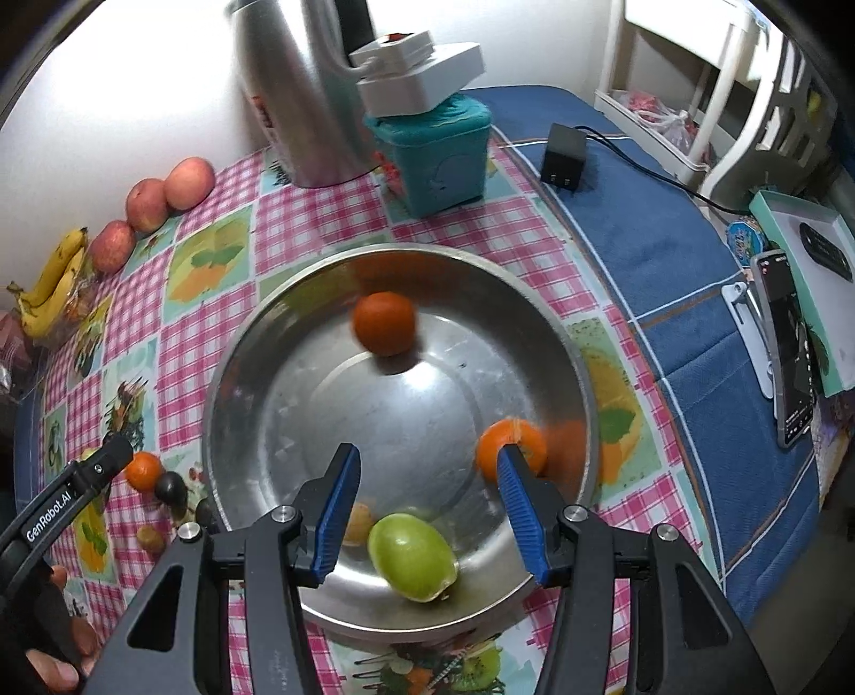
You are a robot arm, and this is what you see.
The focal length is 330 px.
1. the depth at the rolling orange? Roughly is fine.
185 mm
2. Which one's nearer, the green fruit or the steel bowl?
the green fruit
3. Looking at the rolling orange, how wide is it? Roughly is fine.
38 mm
